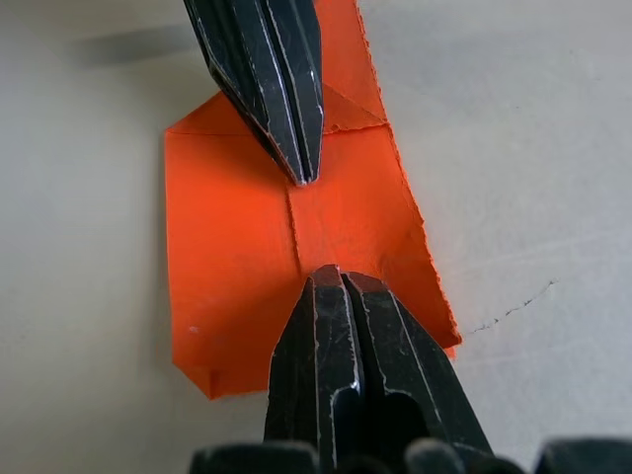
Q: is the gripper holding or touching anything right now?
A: its fingers are open with nothing gripped between them, though they may be touching the orange thing below.
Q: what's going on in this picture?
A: two black, scuffed gripper fingers are positioned over a folded orange piece of what looks like paper lying on a pale surface.
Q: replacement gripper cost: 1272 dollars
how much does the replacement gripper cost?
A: the replacement gripper costs 1272 dollars.
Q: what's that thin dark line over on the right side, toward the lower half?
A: a crack or mark on the pale surface
Q: how far away is the paper at (227, 266) from pixel (484, 291)
In inches, please.
A: 2.8 inches
